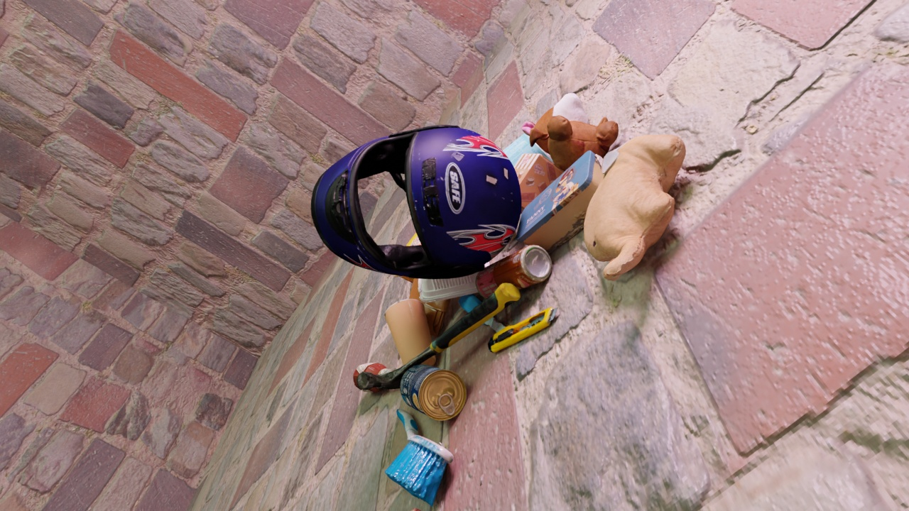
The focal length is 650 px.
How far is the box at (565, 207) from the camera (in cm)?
100.7
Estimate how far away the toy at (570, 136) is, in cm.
111.0
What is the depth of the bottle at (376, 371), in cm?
133.4
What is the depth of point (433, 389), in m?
0.979
